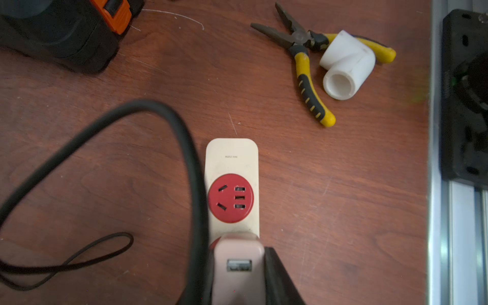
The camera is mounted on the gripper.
[request] in this photo, which way does the power strip have to slide to end up at the small white cylinder: right or left?
[reply] Right.
[request] Down or up in the picture: which way must the power strip go to end up at the small white cylinder?
[reply] Up.
